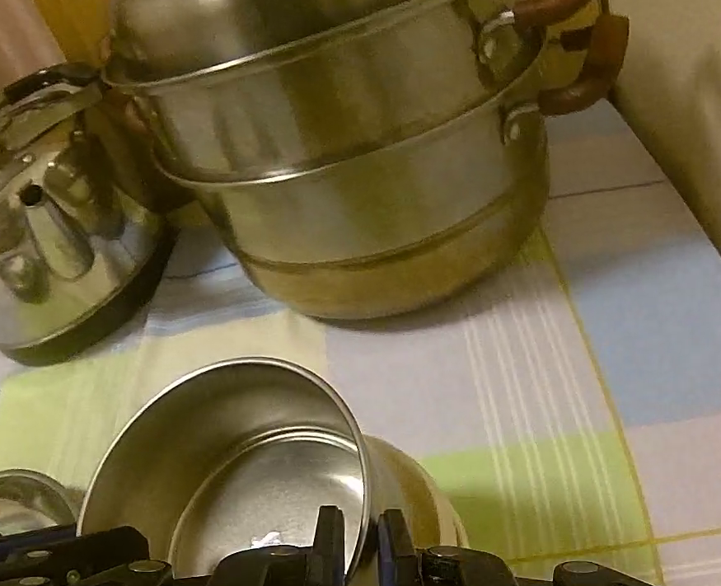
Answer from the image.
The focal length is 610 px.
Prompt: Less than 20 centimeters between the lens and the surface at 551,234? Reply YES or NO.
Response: NO

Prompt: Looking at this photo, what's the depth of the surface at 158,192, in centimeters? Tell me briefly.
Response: Looking through the camera, the surface at 158,192 is about 59.2 centimeters away.

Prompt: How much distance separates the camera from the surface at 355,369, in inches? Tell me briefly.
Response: The surface at 355,369 appears at a camera distance of 16.3 inches.

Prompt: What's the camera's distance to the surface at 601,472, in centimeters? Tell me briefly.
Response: Looking through the camera, the surface at 601,472 is about 30.7 centimeters away.

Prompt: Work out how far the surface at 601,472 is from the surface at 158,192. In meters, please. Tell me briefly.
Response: The distance from the surface at 601,472 to the surface at 158,192 is 0.481 meters.

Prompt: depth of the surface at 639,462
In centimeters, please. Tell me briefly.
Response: From where the picture was taken, the surface at 639,462 is about 30.5 centimeters away.

